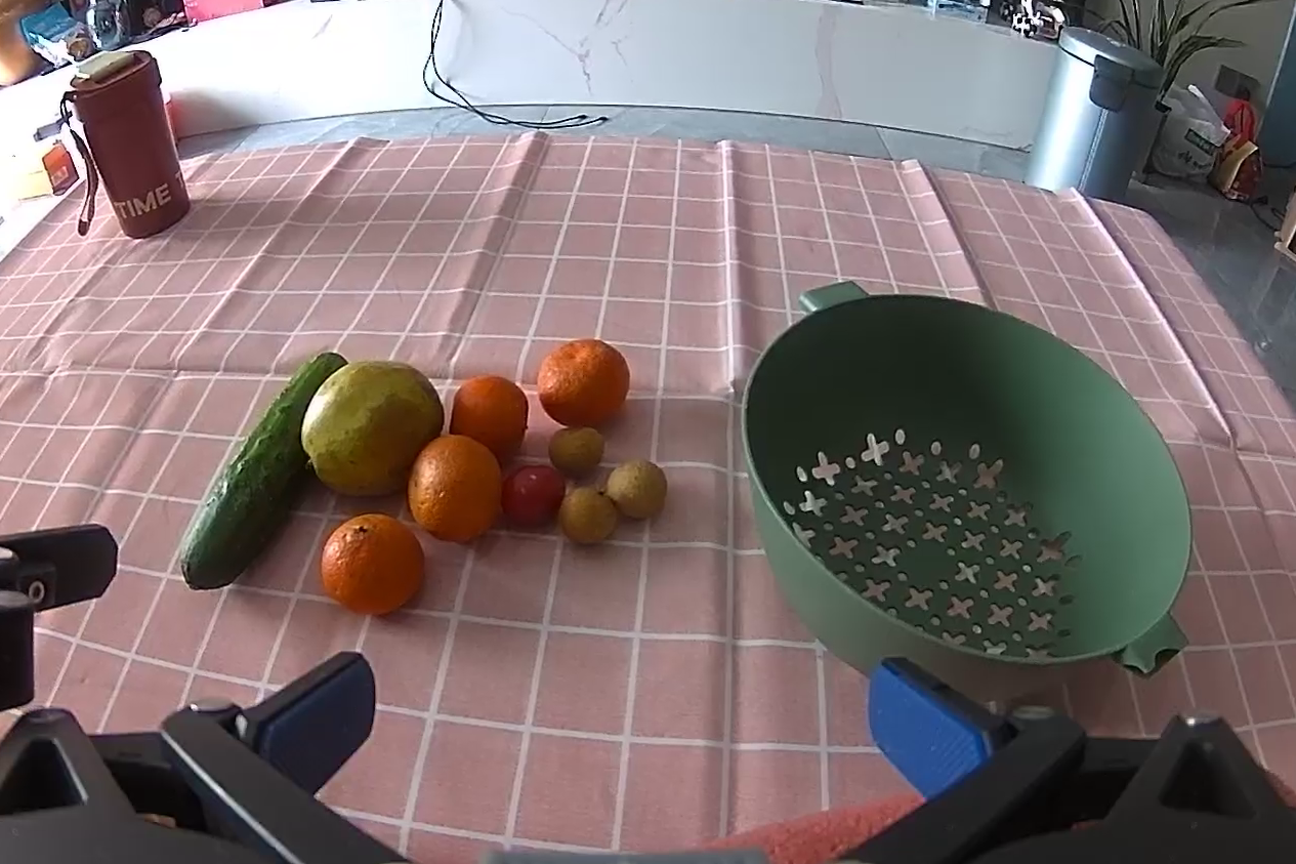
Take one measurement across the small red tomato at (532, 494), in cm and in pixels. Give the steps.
Real size ≈ 3.0 cm
Edge pixels: (529, 530), (536, 463)
Apparent size = √((536 - 529)² + (530 - 463)²) = 67 px
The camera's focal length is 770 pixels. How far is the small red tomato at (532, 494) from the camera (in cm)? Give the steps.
Depth = focal length · real size / apparent size = 770 · 3.0 / 67 = 34.5 cm
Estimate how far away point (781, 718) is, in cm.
28.5
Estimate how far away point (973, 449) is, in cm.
36.4
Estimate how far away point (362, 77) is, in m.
1.599
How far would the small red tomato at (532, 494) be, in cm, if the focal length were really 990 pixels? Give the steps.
Depth = focal length · real size / apparent size = 990 · 3.0 / 67 = 44.3 cm
